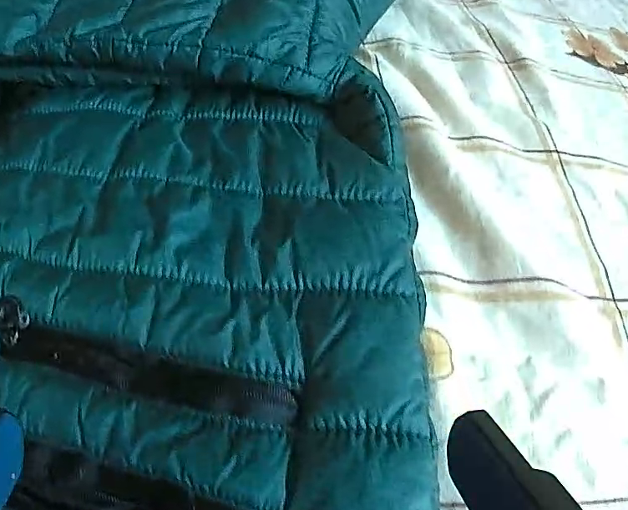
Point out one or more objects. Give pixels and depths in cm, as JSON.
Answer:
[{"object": "pocket zips", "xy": [139, 371], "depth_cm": 16.0}]

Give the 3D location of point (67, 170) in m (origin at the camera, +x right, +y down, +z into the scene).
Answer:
(-0.112, -0.039, 0.215)

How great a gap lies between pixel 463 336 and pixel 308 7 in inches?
7.08

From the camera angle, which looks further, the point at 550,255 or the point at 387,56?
the point at 387,56

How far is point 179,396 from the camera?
156mm

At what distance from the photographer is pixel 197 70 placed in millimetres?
236

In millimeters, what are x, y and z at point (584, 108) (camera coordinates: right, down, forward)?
(192, -100, 315)

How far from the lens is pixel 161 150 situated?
224mm

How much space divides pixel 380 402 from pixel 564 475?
8.5cm

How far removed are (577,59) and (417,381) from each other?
333 mm

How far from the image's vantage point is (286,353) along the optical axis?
167 mm

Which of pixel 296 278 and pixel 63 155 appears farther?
pixel 63 155

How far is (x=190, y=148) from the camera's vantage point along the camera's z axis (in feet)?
0.742

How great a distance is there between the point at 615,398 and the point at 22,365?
23.5cm

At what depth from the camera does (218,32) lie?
0.764 ft

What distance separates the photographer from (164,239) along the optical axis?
19.2cm

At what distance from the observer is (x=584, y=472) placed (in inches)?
6.63

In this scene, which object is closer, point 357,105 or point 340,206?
point 340,206
